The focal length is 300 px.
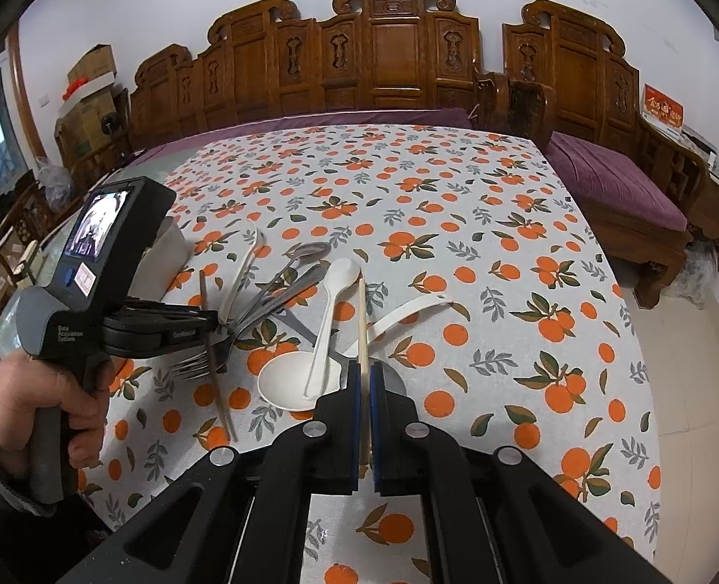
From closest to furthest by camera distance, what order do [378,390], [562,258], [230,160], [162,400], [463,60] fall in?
1. [378,390]
2. [162,400]
3. [562,258]
4. [230,160]
5. [463,60]

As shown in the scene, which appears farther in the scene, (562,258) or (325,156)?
(325,156)

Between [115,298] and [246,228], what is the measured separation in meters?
0.262

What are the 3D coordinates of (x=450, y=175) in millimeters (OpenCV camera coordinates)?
(137, -177, 411)

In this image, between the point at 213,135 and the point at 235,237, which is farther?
the point at 213,135

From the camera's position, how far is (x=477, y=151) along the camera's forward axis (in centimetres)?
47.7

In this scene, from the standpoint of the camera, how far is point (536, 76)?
2.708 feet

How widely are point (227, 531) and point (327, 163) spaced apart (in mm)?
511

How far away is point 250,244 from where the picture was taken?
0.340 metres

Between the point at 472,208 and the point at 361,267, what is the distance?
172mm

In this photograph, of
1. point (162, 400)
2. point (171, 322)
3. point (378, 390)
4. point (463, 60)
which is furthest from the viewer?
point (463, 60)

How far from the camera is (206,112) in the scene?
1.252 m

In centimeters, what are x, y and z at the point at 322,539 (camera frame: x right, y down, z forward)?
(-2.4, 15.6, 13.8)

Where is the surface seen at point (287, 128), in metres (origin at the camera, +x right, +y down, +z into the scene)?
(-0.291, -0.658, 1.034)

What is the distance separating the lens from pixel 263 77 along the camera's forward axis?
110.4cm

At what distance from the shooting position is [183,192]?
487 millimetres

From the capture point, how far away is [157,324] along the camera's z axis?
0.136m

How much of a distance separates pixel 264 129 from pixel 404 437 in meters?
1.310

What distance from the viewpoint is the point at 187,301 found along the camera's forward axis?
0.288m

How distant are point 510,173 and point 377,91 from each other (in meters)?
0.940

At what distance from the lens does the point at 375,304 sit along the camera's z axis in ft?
0.858

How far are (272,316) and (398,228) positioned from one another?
0.170 metres

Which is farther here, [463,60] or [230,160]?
[463,60]
